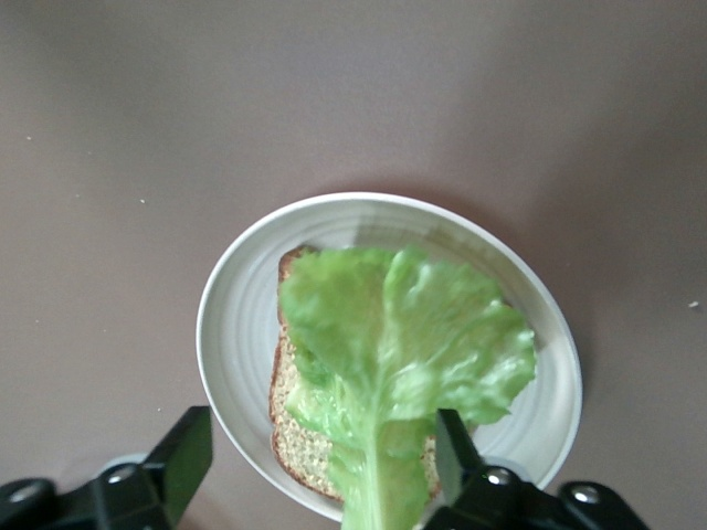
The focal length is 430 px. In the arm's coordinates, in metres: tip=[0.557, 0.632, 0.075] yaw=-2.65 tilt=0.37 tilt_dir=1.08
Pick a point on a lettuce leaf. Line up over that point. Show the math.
Lettuce leaf: at (401, 336)
Where the gripper would land: (357, 370)
Gap right in the image ≈ 0.019 m
Gap up in the image ≈ 0.016 m
Image right, in the arm's axes = (cos(yaw), sin(yaw)) = (cos(-2.65), sin(-2.65)) = (-0.882, -0.472)
Image up, in the arm's axes = (-sin(yaw), cos(yaw)) = (0.472, -0.882)
Move = gap right × image right + gap up × image up = 0.019 × (-0.882, -0.472) + 0.016 × (0.472, -0.882) = (-0.009, -0.023) m
New position = tip + move = (0.557, 0.632) + (-0.009, -0.023) = (0.548, 0.609) m
Length of the move = √((-0.009)² + (-0.023)²) = 0.025 m
Lined up before moving (within 0.02 m)? 0.025 ≥ 0.02, so no
